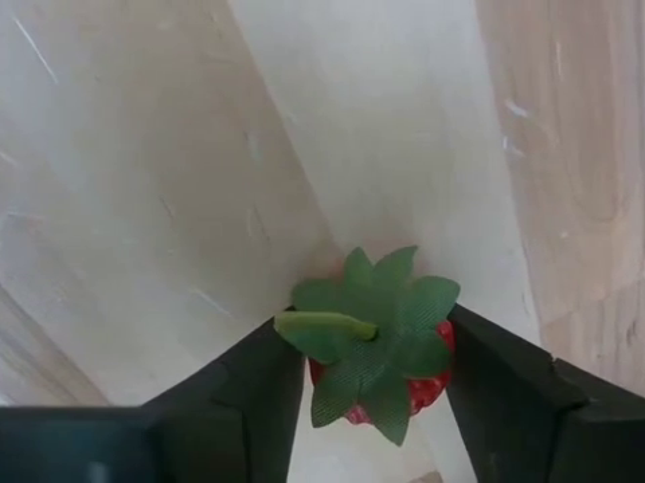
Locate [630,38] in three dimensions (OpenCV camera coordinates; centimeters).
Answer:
(6.7, -4.4, 9.4)

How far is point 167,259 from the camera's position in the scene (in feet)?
0.32

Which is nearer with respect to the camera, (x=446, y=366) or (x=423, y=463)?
(x=446, y=366)

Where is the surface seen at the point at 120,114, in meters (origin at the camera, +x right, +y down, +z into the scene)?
(-0.038, -0.024, 0.082)

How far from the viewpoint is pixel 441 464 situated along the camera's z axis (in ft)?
0.48

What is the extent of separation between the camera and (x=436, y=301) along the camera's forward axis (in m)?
0.09

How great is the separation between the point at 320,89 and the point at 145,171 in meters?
0.04

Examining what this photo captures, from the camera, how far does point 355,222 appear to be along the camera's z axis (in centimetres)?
10.1

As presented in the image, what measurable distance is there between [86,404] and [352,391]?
7.1 centimetres

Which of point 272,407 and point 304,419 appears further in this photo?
point 304,419

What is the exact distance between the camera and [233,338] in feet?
0.36

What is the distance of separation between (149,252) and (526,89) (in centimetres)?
8.9

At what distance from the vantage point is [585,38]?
92 millimetres

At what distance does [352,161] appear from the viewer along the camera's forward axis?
0.09 meters

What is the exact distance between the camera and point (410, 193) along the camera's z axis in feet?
0.33

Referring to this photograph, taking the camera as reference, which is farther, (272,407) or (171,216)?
(171,216)

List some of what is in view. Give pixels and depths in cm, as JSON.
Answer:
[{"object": "strawberry", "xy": [376, 352], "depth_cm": 8.5}]

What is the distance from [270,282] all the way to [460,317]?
0.04m
